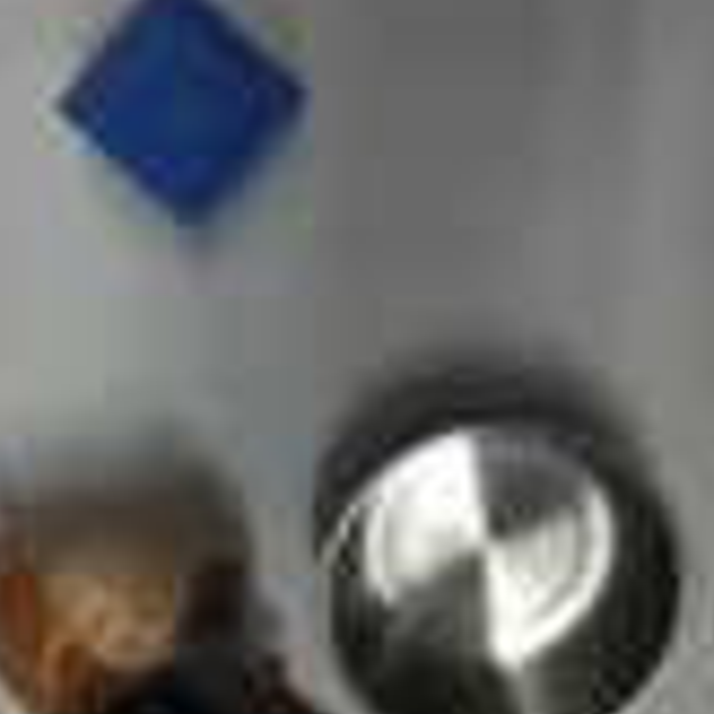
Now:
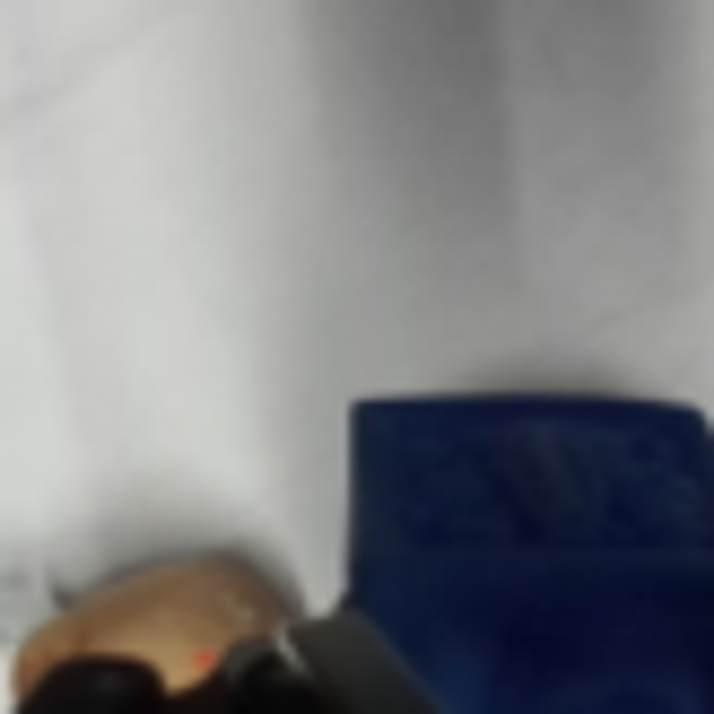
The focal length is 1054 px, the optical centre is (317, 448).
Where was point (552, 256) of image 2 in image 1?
[529, 239]
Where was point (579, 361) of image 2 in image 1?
[540, 341]
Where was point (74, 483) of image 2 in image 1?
[37, 403]
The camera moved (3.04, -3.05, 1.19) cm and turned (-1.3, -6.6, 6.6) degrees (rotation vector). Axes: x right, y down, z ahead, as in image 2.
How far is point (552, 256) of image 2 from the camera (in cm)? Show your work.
Same point in image 1: (529, 239)
Lens distortion: small
Corrected for the turn = (529, 239) rotated by (1.3, 6.6, -6.6) degrees = (632, 177)
Disparity in x = 632 - 552 = 80 px
Pixels from centre = 632 - 317 = 315 px
Depth = (focal length * move right - pixels from centre * move ahead) / disparity = (1054 * 3.04 - 315 * 1.19) / 80 = (3204.16 - 374.85) / 80 = 2829.31 / 80 = 35.4 cm
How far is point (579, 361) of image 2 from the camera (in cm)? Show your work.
Same point in image 1: (540, 341)
Lens distortion: small
Corrected for the turn = (540, 341) rotated by (1.3, 6.6, -6.6) degrees = (655, 280)
Disparity in y = 280 - 361 = -81 px
Pixels from centre = 280 - 448 = -168 px
Depth = (focal length * move down - pixels from centre * move ahead) / disparity = (1054 * (-3.05) - (-168) * 1.19) / (-81) = (-3214.7 - (-199.92)) / (-81) = -3014.78 / (-81) = 37.2 cm
